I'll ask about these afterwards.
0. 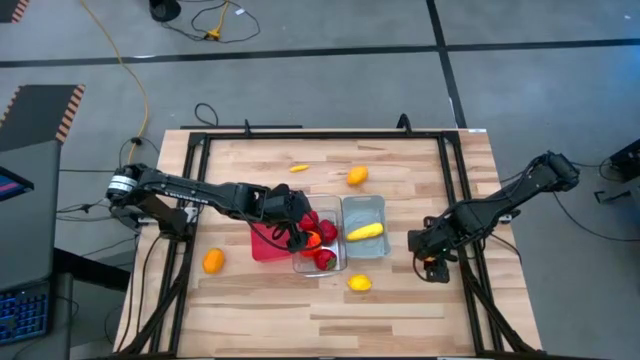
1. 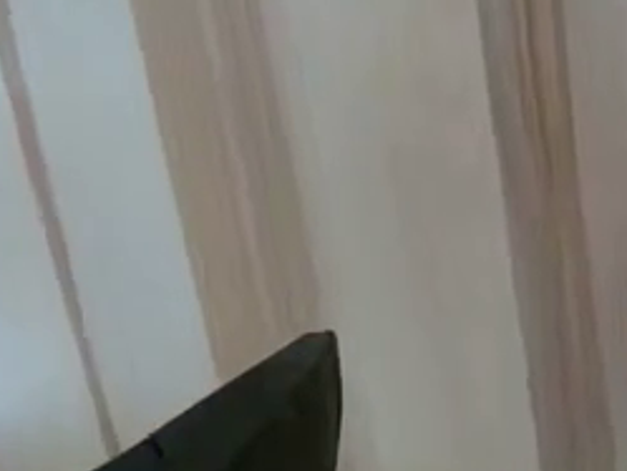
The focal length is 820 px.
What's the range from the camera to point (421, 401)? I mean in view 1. 0.223 m
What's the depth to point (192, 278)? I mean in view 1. 0.238 m
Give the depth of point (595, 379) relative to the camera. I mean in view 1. 0.203 m
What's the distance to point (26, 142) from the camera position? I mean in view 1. 0.246 m
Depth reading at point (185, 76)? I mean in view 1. 0.221 m
